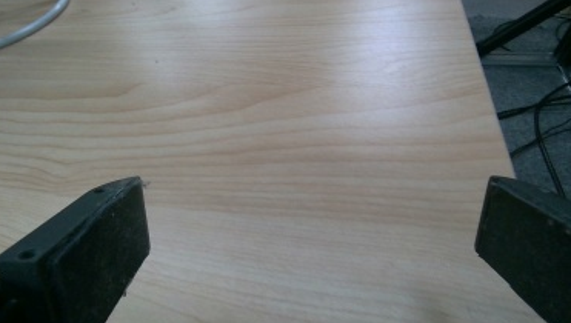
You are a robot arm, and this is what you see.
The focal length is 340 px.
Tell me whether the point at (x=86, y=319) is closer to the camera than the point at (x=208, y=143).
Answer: yep
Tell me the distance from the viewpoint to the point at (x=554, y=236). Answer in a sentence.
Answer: The camera is 6.8 cm from the point at (x=554, y=236).
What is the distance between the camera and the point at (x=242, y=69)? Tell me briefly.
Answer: 20.8 cm from the camera.
